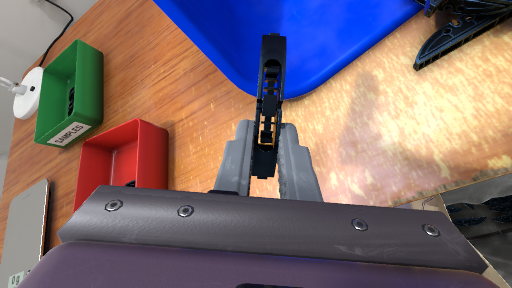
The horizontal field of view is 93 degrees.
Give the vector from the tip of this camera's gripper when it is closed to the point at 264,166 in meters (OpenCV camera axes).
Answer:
(-0.001, 0.021, -0.005)

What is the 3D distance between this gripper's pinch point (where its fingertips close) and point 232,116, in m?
0.20

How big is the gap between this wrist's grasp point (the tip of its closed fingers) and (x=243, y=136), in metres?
0.03

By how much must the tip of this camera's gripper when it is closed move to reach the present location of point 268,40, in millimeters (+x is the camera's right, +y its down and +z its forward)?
(1, -60, -8)

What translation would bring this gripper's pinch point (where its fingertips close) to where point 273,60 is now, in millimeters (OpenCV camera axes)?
(5, -47, -7)

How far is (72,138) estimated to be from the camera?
535 mm

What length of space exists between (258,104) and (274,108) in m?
0.01

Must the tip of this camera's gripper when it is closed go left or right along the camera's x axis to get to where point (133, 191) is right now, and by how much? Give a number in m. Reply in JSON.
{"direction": "left", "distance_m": 0.045}

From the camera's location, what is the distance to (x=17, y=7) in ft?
2.34

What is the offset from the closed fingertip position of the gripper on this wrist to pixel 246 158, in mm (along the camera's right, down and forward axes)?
(-11, 14, -44)

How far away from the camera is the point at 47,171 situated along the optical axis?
0.59m

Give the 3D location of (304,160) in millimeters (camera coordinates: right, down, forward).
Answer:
(24, 8, 120)

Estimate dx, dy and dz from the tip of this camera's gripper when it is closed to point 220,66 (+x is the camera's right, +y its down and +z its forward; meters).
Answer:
(-0.044, -0.075, 0.092)

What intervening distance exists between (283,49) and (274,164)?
7.3 cm

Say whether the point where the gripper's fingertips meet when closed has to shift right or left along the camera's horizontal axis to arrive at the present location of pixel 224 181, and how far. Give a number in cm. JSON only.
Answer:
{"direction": "left", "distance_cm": 2.0}

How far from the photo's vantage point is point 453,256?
0.208 ft

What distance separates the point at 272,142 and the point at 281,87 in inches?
1.53

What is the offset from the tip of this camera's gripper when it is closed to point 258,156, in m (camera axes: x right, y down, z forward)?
(-0.005, 0.014, -0.009)

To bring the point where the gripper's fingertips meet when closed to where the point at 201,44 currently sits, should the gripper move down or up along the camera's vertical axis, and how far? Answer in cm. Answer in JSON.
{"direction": "up", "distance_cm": 9.1}

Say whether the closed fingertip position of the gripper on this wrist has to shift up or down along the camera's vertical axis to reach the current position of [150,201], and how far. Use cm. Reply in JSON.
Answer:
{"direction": "down", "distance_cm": 2.4}
